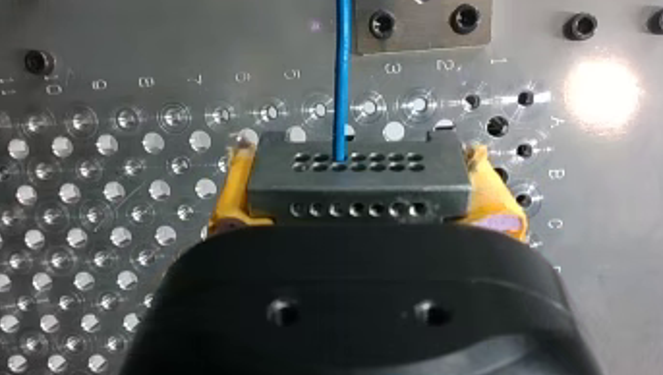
Operator: Estimate how far from the lens the table at (55, 261) is. Tell me briefly.
Robot: It's about 26cm away.
Operator: Estimate how far from the lens the small bolted plate at (424, 8) is. Tell me briefly.
Robot: It's about 22cm away.
Operator: Estimate how far from the lens pixel (561, 182) is. Tell me briefly.
Robot: It's about 23cm away.
Operator: Estimate how far from the lens pixel (605, 300) is. Tell me briefly.
Robot: It's about 24cm away.
